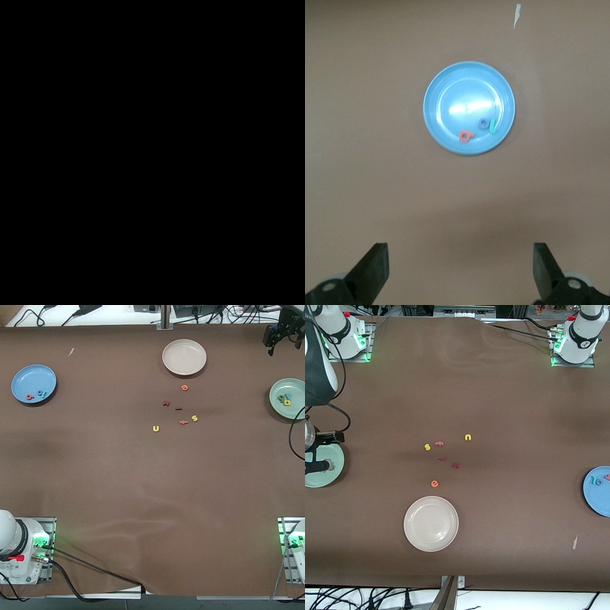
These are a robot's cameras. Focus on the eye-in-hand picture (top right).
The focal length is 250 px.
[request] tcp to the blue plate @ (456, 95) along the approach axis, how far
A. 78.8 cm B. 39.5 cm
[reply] B
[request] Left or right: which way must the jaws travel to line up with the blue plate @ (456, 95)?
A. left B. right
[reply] A
